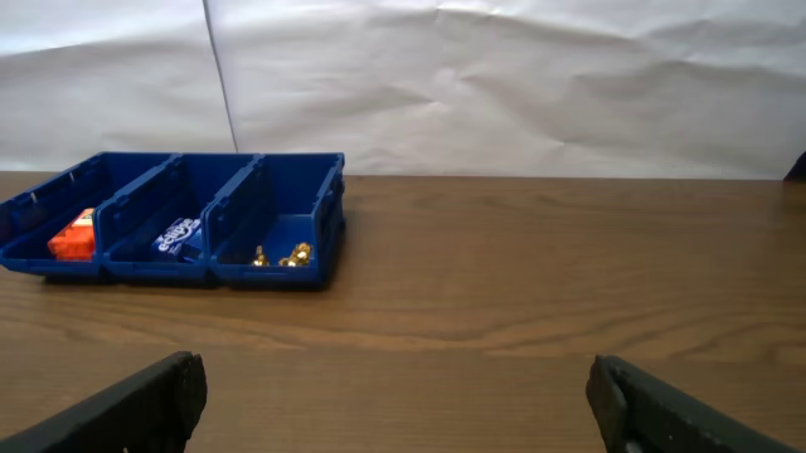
| finger-to-blue three-compartment tray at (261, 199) gap | 40 centimeters |
